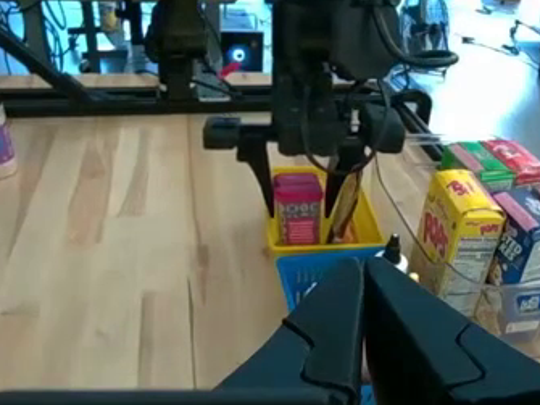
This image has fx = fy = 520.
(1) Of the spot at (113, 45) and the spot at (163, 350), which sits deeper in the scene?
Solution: the spot at (113, 45)
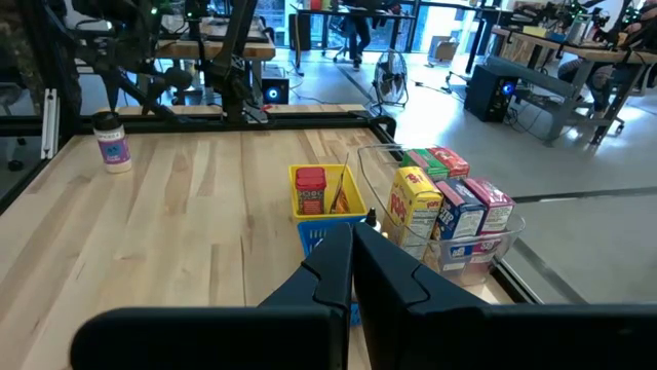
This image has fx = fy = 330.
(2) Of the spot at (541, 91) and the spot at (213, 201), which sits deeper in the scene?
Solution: the spot at (541, 91)
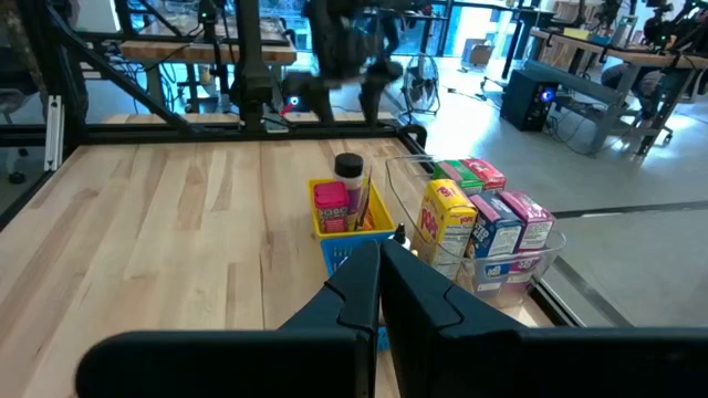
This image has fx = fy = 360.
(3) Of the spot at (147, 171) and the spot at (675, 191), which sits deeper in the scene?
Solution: the spot at (675, 191)
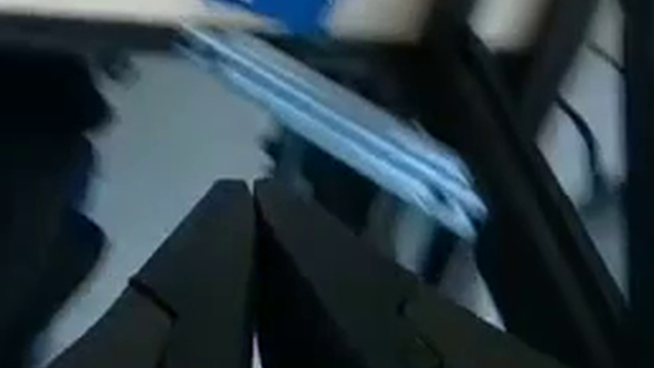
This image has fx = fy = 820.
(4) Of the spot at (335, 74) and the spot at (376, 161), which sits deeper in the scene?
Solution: the spot at (335, 74)
